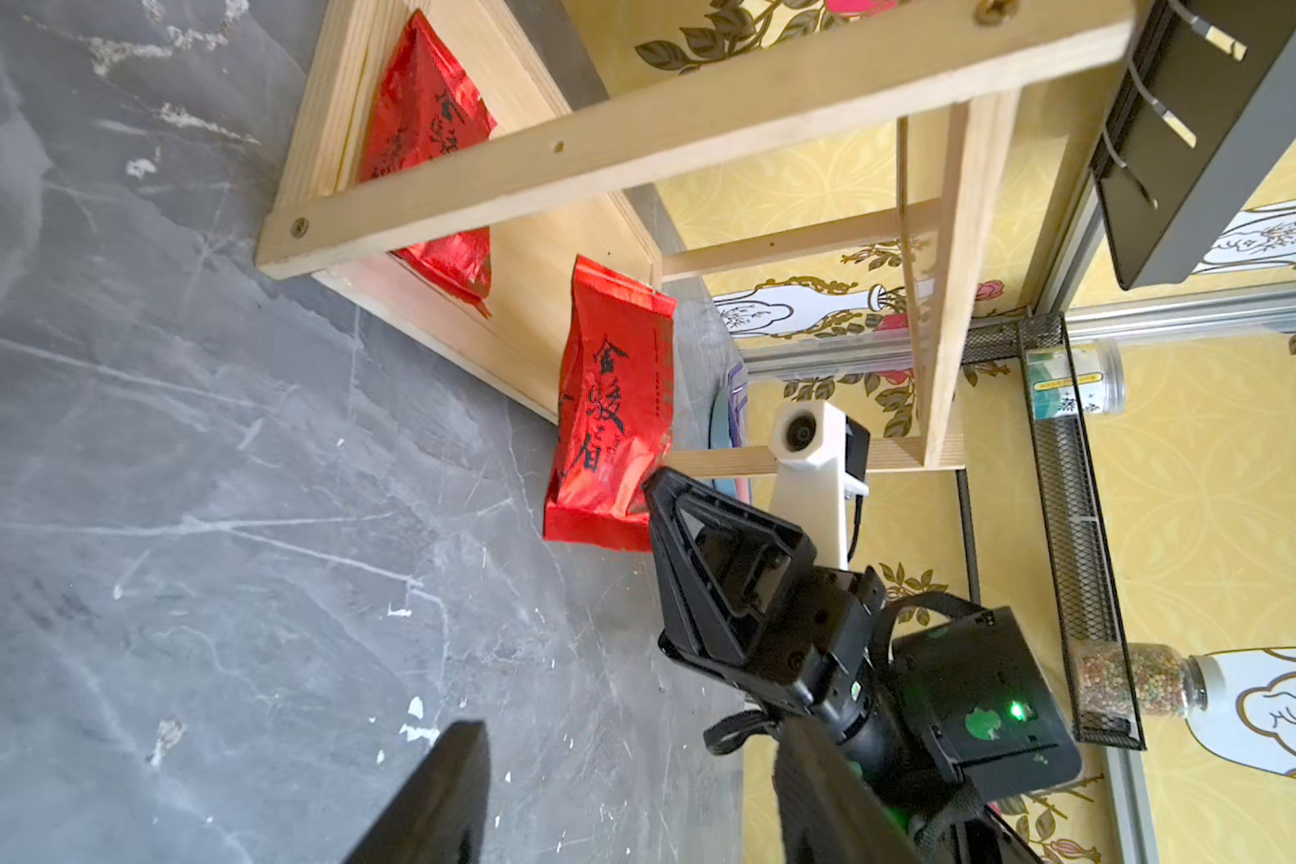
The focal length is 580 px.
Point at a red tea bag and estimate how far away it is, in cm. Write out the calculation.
Position in the image: (616, 356)
Endpoints: (559, 398), (672, 411)
Apparent size = √((672 - 559)² + (411 - 398)²) = 114 px
Actual size ≈ 5.0 cm
Depth = focal length × actual size / apparent size = 580 × 5.0 / 114 = 25.4 cm
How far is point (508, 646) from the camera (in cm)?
30.2
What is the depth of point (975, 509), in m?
0.771
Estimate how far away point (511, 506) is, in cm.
31.3
